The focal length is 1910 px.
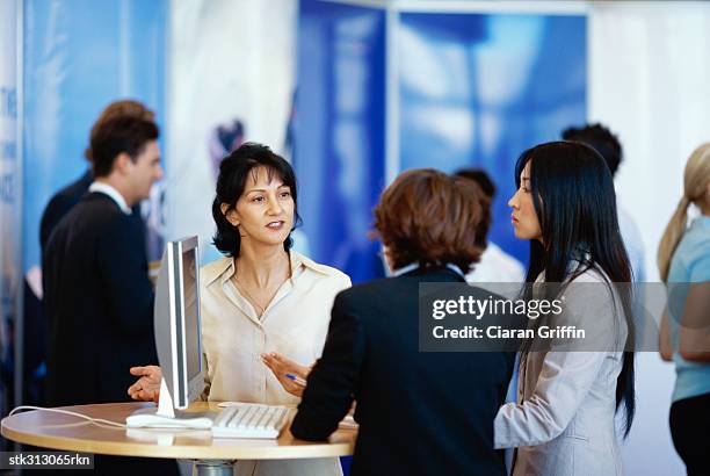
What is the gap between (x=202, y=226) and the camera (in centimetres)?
1101

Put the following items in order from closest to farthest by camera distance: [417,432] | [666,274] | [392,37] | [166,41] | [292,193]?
[417,432] → [292,193] → [666,274] → [166,41] → [392,37]

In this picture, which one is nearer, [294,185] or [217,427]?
[217,427]

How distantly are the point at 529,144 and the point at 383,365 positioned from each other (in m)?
8.98

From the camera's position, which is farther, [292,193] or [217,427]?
[292,193]

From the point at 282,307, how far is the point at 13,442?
3935mm

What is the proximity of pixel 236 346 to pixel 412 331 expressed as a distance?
138cm

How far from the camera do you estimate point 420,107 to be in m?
13.4

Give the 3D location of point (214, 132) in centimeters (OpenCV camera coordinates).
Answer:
(-82, -61, 1111)

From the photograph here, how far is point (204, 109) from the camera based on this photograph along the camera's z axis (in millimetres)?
11066

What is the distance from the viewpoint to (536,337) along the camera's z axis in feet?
17.7

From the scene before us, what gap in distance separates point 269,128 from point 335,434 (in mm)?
6852

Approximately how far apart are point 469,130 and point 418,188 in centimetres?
894

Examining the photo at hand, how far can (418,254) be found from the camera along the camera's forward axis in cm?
456

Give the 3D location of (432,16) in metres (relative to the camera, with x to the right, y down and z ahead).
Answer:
(0.54, -1.56, 13.44)

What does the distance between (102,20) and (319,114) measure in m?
2.73

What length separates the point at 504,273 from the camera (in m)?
9.87

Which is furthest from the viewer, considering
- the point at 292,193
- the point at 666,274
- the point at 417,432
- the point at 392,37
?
the point at 392,37

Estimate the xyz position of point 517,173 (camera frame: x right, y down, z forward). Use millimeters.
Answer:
(488, -193, 5718)

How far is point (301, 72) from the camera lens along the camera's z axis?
12.2 m

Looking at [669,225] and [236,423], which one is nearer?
[236,423]

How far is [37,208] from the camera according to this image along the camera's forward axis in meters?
9.61

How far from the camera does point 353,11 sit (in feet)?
42.1
